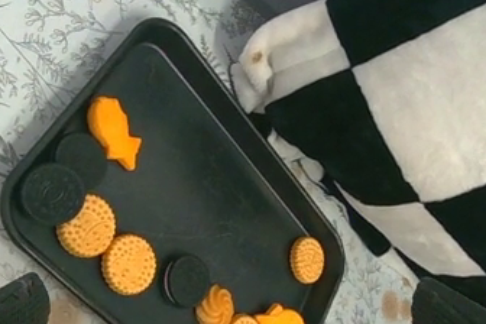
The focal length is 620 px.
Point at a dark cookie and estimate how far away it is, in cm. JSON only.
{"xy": [51, 188], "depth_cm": 44.4}
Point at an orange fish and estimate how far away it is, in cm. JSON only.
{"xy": [107, 116], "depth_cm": 48.8}
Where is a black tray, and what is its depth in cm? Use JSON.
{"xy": [213, 200], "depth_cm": 58.0}
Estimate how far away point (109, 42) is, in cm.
51.5
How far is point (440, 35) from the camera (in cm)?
51.1
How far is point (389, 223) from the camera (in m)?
0.648
